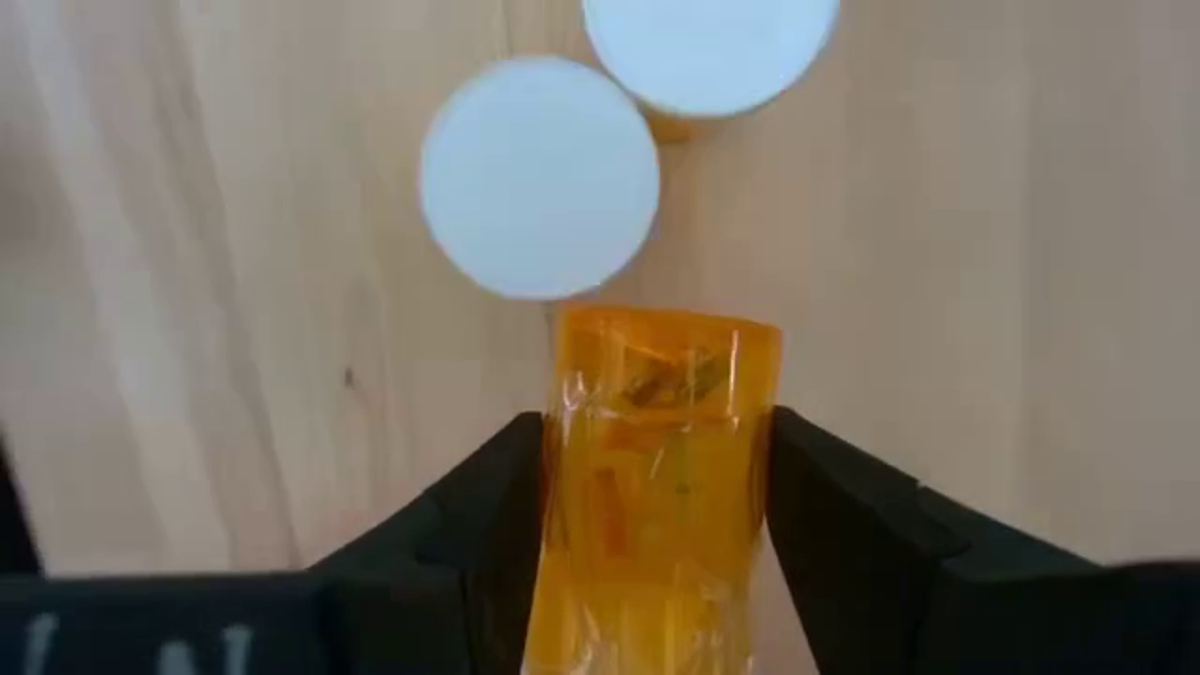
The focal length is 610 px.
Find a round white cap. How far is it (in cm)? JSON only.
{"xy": [539, 156], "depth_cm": 10.9}
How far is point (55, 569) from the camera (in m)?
0.20
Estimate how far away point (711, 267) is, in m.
0.17
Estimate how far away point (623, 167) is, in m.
0.11
